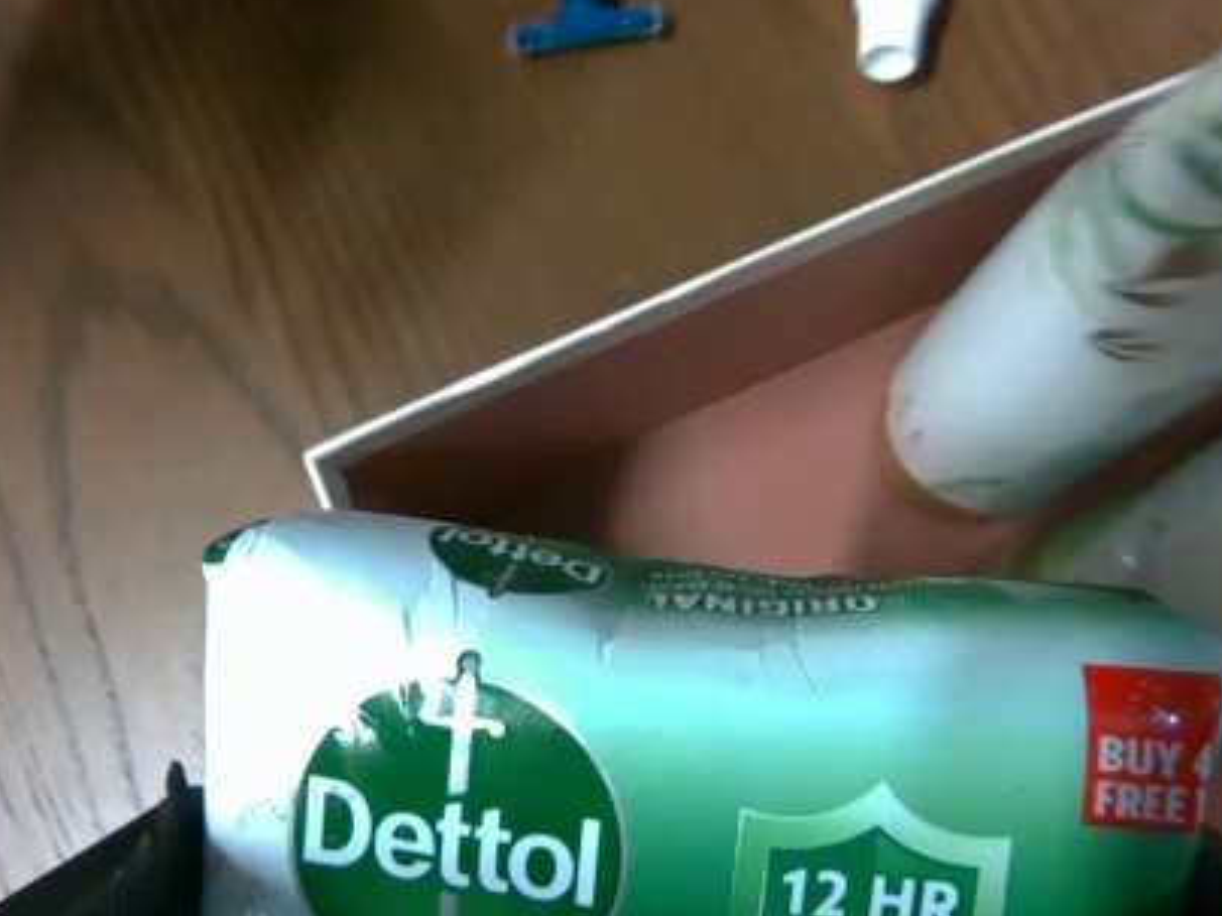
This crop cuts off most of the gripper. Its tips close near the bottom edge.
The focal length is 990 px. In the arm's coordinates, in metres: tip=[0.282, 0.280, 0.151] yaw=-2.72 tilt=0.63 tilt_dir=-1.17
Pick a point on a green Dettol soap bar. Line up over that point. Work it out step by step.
Green Dettol soap bar: pixel (657, 811)
Going straight down, the gripper lands at: (675, 875)
Offset right in the image ≈ -0.002 m
Offset up in the image ≈ 0.008 m
Image right, in the arm's axes = (cos(yaw), sin(yaw)) = (cos(-2.72), sin(-2.72)) = (-0.912, -0.409)
Image up, in the arm's axes = (-sin(yaw), cos(yaw)) = (0.409, -0.912)
Move = offset right · image right + offset up · image up = -0.002 · (-0.912, -0.409) + 0.008 · (0.409, -0.912) = (0.005, -0.006) m
New position = tip + move = (0.282, 0.280) + (0.005, -0.006) = (0.287, 0.274) m
Distance to move = √(0.005² + (-0.006)²) = 0.008 m
Lined up to begin with (within 0.02 m)? 0.008 < 0.02, so yes
